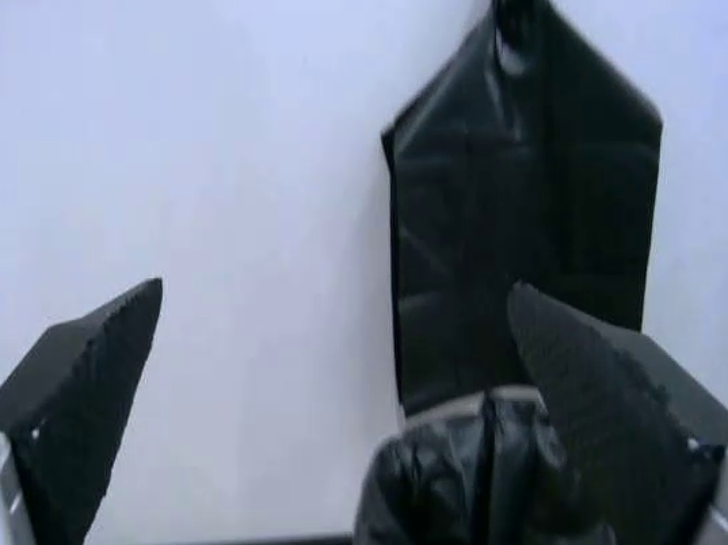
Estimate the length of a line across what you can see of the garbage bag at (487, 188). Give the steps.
Physical span: about 30.0 cm
Opposite edges: (391, 194), (655, 179)
Span in pixels = sqrt((655 - 391)^2 + (194 - 179)^2) = 264 px
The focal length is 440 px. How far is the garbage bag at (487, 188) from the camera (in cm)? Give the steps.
Depth = focal length * physical span / span in pixels = 440 * 30.0 / 264 = 50.0 cm
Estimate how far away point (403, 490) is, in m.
0.378
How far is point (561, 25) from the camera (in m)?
0.492
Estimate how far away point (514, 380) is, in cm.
58.1
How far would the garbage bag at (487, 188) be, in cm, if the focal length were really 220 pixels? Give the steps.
Depth = focal length * physical span / span in pixels = 220 * 30.0 / 264 = 25.0 cm
